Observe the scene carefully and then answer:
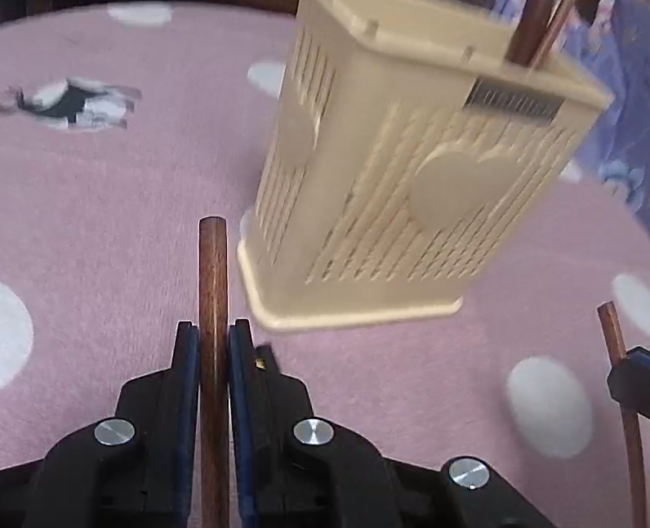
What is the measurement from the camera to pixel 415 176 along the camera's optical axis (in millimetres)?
192

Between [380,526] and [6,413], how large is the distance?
0.176m

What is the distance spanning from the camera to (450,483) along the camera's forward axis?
0.071 meters

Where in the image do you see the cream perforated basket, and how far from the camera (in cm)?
[417,167], 18.8 cm

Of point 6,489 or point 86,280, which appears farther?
point 86,280

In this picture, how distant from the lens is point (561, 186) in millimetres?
478

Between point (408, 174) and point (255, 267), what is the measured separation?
103 mm

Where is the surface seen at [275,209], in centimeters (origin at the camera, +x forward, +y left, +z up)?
(22.3, 2.2, 2.4)

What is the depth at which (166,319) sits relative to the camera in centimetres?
23.1

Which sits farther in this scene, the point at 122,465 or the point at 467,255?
the point at 467,255

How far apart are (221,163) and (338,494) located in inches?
11.11

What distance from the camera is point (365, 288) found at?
0.248 meters

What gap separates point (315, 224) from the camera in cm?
20.1

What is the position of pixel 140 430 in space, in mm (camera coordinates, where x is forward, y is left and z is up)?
(79, 30, -29)

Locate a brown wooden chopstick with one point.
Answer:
(213, 282)

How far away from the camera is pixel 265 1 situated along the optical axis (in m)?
0.659

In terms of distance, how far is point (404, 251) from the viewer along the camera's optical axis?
0.234 metres

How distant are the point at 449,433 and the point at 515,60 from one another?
0.625ft

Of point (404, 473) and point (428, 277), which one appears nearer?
point (404, 473)
